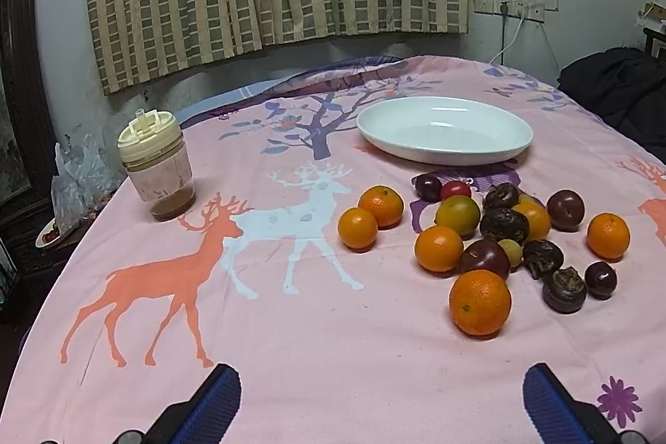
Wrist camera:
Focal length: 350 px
Q1. Suppose I mirror this picture across its vertical axis. Would the small orange at 481,295 then appear on the right or left?
A1. left

Q2. To carry something from the jar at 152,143 over to the small orange at 481,295, which direction in the camera image does the arm travel, right or left?
A2. right

Q3. With y measured downward from the top of the image, whose center has the higher y number, the jar or the small orange at 481,295?
A3. the small orange

